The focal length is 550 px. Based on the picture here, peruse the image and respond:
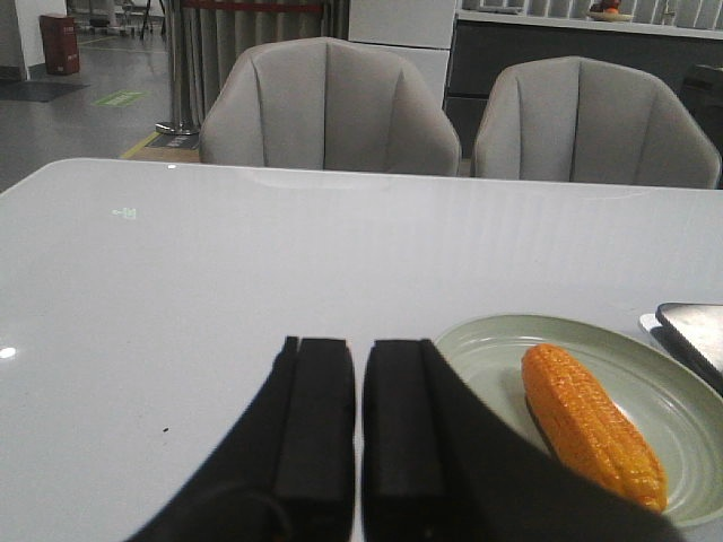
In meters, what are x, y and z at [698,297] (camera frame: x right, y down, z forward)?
(0.336, 0.052, 0.559)

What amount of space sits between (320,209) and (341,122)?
0.460 meters

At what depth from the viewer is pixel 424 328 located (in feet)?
1.535

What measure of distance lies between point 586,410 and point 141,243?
0.452 metres

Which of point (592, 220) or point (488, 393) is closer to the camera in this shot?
point (488, 393)

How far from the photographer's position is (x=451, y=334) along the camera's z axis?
1.345 feet

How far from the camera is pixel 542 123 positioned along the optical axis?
1148 millimetres

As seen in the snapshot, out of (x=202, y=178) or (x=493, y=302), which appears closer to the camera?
(x=493, y=302)

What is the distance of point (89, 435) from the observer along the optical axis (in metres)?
0.335

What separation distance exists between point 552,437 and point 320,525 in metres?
0.294

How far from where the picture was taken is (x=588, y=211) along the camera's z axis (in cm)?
77.1

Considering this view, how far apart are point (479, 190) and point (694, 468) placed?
0.538m

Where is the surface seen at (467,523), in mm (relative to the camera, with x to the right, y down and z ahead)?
(12, 33, 67)

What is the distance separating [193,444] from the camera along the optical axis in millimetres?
335

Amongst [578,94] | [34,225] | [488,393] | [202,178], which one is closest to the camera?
[488,393]

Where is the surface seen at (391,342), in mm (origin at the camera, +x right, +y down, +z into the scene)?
(6, 20, 111)

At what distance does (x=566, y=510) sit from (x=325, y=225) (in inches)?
23.78

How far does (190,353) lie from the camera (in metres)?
0.413

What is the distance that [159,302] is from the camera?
477mm

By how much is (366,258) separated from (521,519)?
52.5cm

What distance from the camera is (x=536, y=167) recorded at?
115.9 centimetres

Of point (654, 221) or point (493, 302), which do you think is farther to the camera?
point (654, 221)

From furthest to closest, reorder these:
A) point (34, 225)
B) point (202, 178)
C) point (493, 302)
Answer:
point (202, 178) → point (34, 225) → point (493, 302)
